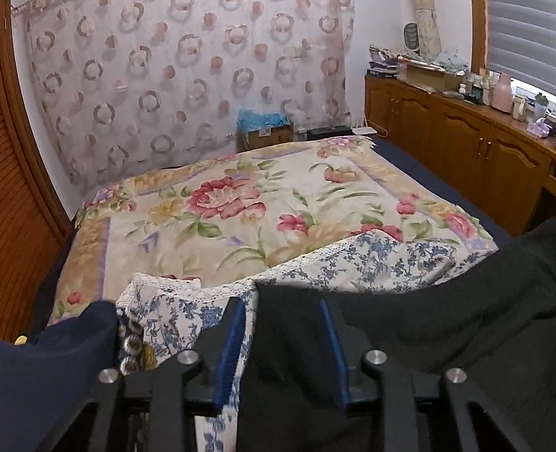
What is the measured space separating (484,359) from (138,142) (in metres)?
1.92

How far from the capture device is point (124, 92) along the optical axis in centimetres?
135.8

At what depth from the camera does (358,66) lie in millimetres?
1759

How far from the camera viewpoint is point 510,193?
96.9cm

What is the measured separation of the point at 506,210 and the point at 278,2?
5.940ft

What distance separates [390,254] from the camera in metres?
0.62

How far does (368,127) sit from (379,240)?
5.535 feet

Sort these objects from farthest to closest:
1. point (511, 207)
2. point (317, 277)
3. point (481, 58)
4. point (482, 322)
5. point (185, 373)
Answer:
1. point (481, 58)
2. point (511, 207)
3. point (317, 277)
4. point (482, 322)
5. point (185, 373)

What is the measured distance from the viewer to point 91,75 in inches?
47.25

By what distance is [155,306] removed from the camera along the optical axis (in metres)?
0.55

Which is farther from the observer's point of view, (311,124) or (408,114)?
(311,124)

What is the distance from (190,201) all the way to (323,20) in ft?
5.02

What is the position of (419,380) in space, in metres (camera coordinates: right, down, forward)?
(0.043, 0.047, 0.066)

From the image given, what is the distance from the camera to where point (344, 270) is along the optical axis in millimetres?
608

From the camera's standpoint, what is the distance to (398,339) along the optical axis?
0.756ft

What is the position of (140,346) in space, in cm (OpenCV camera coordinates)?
(-10.5, 9.1, 17.4)

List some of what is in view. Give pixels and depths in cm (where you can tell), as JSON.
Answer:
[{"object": "blue-floral white garment", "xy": [331, 265], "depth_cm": 62.8}, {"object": "flowered cover", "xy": [243, 207], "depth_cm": 89.0}, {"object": "black garment", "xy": [442, 327], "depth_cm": 22.1}, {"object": "dark navy cloth", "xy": [48, 362]}]

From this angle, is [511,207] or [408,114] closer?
[511,207]
